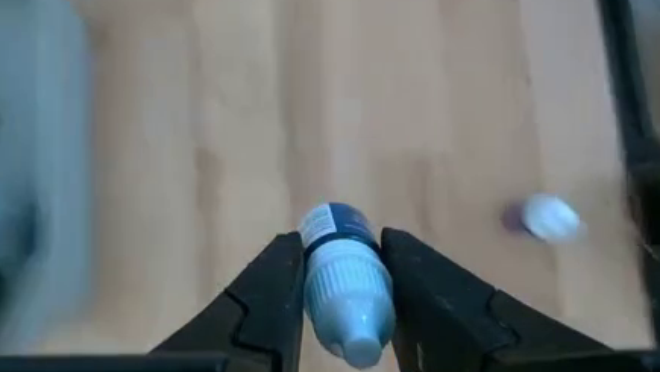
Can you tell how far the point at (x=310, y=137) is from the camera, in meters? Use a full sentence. The range from the camera to the point at (x=310, y=137) is 0.263 m.
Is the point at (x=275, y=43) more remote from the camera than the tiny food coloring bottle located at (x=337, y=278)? yes
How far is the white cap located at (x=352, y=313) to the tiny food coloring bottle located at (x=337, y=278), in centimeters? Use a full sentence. The straight-line distance between the white cap located at (x=352, y=313) and the tiny food coloring bottle located at (x=337, y=278) is 0.8 cm.
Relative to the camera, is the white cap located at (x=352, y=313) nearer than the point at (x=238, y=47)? yes
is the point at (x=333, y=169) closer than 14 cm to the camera no
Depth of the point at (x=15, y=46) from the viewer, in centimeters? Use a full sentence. Along the camera's viewing axis, the point at (x=15, y=46) is 25.6 cm out.
